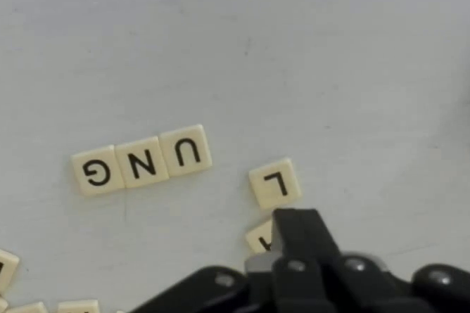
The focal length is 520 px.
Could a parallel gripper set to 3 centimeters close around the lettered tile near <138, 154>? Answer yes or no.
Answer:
yes
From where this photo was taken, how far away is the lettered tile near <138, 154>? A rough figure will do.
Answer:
21 centimeters
